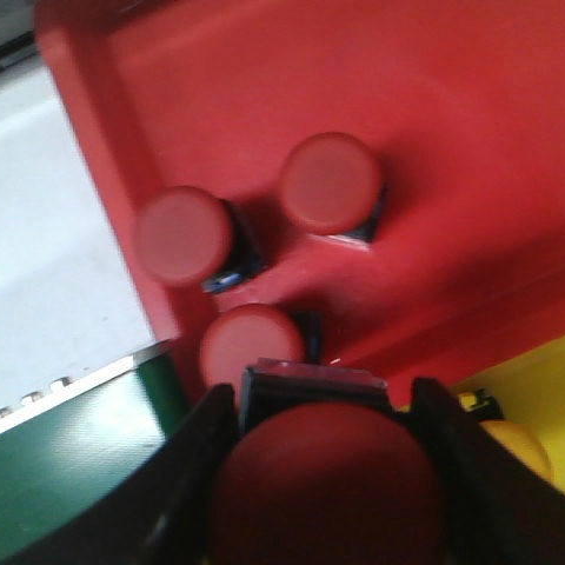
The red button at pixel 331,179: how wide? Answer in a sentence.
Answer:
It's about 37 millimetres across.
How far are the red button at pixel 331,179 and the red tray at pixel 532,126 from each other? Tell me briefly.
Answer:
Close to 123 millimetres.
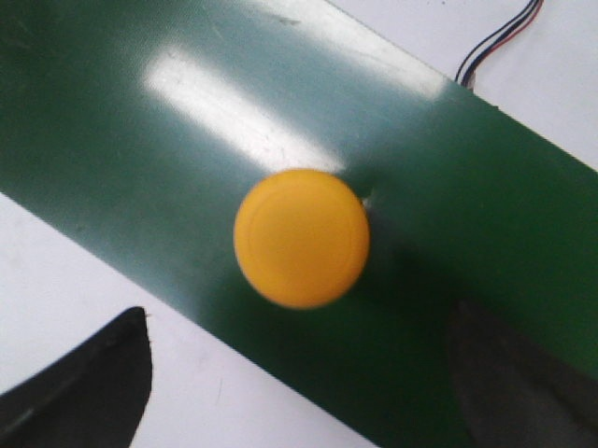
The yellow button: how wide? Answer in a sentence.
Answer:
It's about 37 millimetres across.
